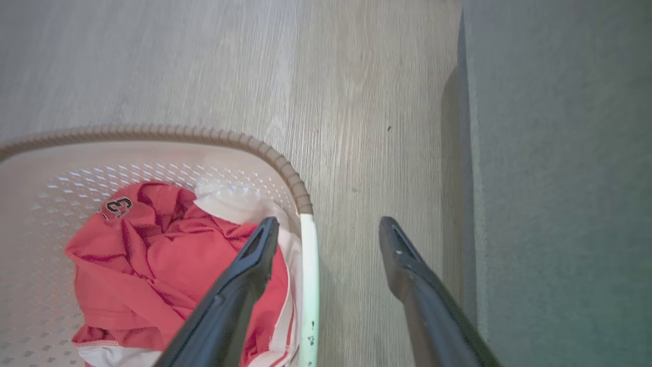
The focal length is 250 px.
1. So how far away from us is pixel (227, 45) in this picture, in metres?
0.375 metres
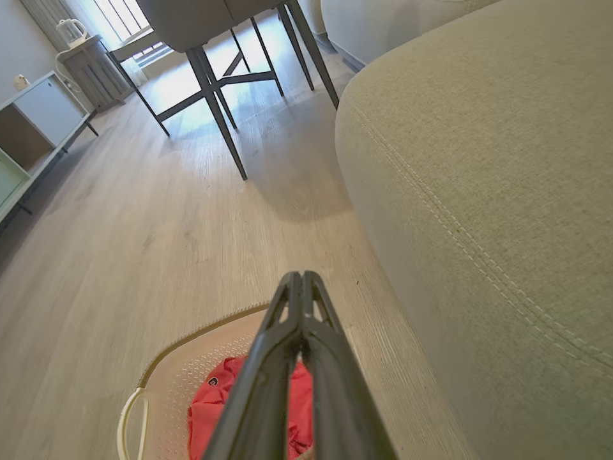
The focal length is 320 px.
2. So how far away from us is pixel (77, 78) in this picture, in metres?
2.581 metres
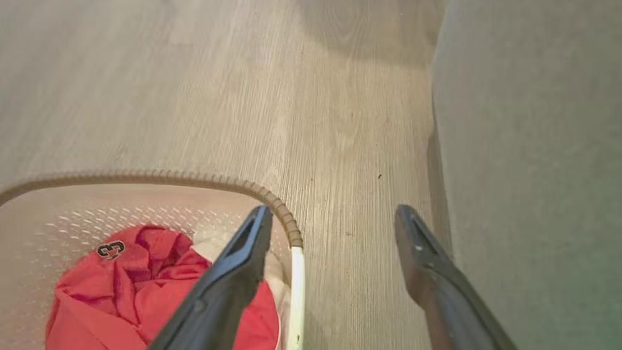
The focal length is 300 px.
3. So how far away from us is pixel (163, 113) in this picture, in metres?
0.503 metres
